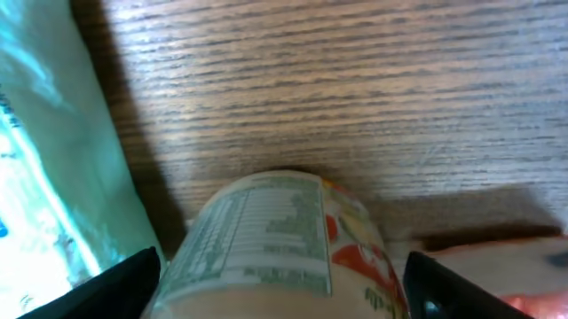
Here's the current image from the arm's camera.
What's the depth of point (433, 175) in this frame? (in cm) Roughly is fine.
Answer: 9 centimeters
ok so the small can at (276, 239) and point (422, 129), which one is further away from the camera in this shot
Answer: point (422, 129)
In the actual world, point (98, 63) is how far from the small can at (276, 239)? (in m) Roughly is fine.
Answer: 0.08 meters
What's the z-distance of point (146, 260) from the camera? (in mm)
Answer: 86 millimeters
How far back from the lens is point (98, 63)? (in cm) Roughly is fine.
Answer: 9 centimeters
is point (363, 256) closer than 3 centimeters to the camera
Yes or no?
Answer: no
